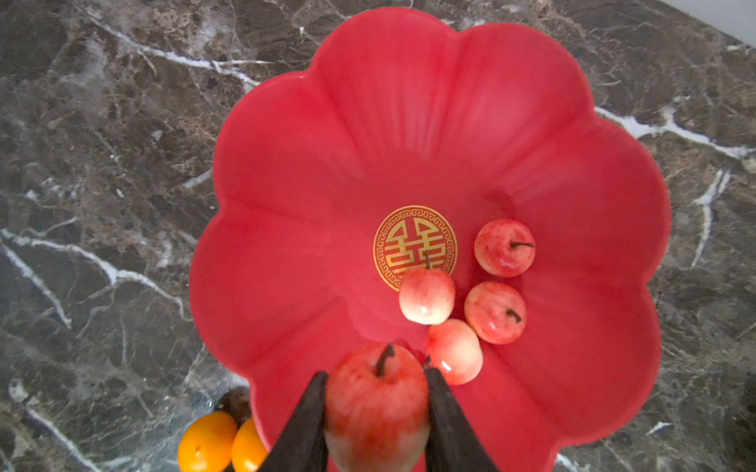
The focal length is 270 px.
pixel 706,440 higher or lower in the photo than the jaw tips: lower
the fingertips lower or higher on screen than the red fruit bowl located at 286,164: lower
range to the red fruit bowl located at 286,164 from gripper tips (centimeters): 13.1
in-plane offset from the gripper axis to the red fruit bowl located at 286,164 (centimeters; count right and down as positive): (-5.9, -5.0)
